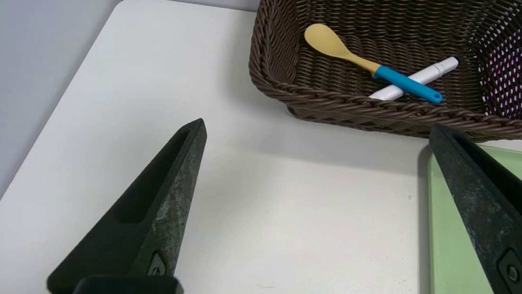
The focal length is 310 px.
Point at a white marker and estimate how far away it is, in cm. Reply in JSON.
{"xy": [423, 77], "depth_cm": 34.9}
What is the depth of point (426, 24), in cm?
37.5
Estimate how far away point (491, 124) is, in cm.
24.7
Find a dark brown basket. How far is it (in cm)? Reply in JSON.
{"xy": [413, 16], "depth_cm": 36.9}
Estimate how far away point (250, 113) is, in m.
0.35
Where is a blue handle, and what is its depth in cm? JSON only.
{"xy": [385, 73], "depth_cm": 34.2}
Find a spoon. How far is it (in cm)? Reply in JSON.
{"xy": [323, 39], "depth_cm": 37.2}
